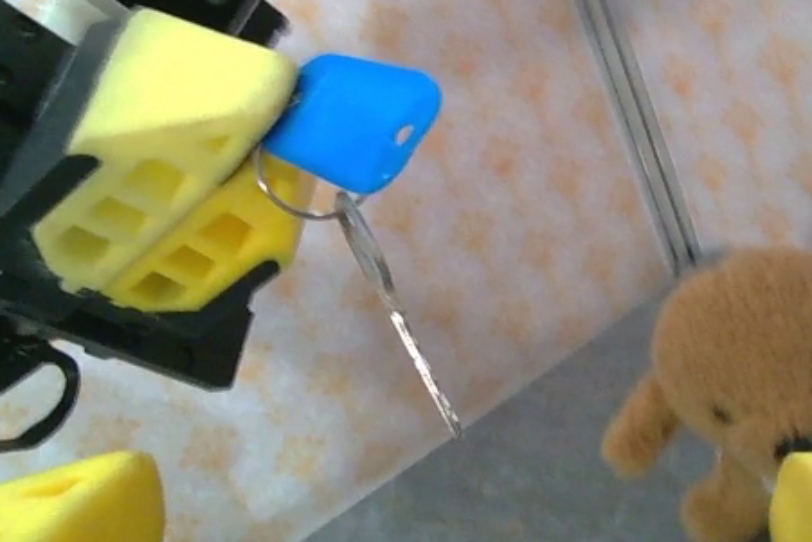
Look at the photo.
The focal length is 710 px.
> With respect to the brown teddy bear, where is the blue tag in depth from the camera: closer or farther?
closer
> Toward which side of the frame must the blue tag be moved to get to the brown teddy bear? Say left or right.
right
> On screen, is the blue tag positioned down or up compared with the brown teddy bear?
up
